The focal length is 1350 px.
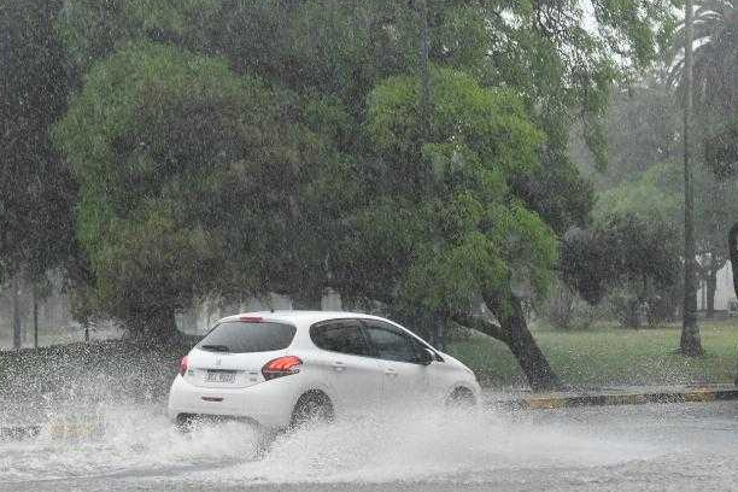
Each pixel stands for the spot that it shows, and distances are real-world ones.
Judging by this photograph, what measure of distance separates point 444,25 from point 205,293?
288 inches

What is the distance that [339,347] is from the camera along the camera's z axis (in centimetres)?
1459

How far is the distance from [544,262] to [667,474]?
47.5 feet

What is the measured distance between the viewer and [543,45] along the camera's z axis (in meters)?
29.5

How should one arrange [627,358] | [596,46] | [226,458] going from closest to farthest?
[226,458], [596,46], [627,358]

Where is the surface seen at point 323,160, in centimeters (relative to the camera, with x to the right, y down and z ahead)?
(-91, -170, 2715)

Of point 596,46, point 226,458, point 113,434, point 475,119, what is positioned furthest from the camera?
point 596,46

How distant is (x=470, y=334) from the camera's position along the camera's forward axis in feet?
180

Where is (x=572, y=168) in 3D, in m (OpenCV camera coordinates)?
(4.69, -1.79, 31.25)

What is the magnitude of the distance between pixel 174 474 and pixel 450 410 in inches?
177

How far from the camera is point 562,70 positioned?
101 feet

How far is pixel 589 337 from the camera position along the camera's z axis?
2344 inches

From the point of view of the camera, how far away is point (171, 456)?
13.5m

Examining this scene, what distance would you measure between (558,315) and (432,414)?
194ft

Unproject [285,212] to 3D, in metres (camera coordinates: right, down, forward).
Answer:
(-1.69, -0.67, 27.34)

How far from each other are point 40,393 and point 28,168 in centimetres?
1019

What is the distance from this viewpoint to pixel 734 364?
34.7m

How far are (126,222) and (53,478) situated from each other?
1565 centimetres

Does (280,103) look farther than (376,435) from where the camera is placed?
Yes

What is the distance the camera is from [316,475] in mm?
11981

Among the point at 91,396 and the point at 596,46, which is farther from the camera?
the point at 596,46

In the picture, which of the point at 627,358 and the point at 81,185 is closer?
the point at 81,185

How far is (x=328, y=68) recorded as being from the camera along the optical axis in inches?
1127
